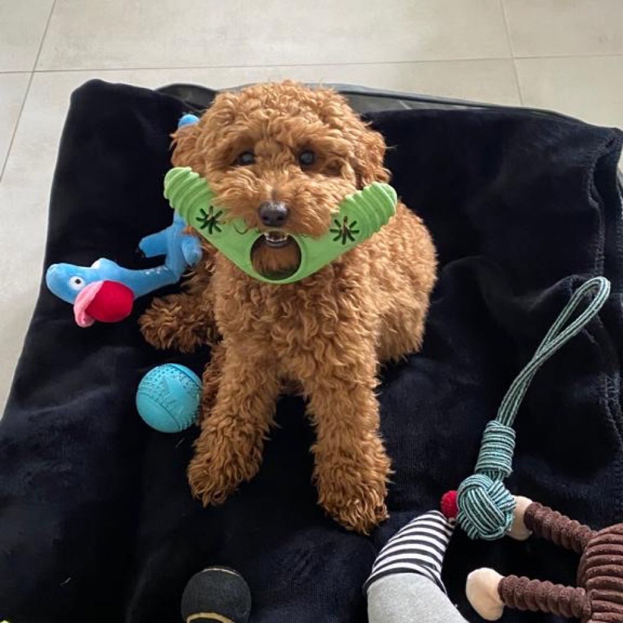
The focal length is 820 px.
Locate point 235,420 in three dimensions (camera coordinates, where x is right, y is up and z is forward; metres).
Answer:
(-0.11, -0.16, 1.17)

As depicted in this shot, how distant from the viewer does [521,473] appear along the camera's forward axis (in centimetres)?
124

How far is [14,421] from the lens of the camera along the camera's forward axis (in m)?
1.26

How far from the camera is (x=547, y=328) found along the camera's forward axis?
51.3 inches

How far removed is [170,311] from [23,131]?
2.68 feet

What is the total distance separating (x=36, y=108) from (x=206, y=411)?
3.58 feet

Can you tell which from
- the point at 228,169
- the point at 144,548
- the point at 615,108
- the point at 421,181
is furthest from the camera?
the point at 615,108

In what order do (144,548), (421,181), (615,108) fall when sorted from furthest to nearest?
(615,108), (421,181), (144,548)

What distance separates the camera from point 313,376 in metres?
1.09

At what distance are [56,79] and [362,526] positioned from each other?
143 centimetres

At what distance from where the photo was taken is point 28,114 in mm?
1984

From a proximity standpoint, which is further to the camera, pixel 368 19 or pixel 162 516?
pixel 368 19

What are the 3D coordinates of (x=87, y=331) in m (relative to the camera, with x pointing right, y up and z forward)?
(-0.38, -0.03, 1.39)

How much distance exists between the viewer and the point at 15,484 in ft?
3.87

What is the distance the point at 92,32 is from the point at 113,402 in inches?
49.4

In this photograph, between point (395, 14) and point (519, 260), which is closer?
point (519, 260)

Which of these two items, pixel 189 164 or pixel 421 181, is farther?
pixel 421 181

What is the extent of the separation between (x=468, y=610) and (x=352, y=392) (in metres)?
0.32

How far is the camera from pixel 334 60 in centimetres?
207

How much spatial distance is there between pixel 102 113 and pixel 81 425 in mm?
614

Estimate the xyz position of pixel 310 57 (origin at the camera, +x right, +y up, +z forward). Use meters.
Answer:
(0.00, 0.64, 2.08)

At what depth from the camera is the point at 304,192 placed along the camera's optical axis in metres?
0.92

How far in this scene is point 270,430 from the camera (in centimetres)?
125
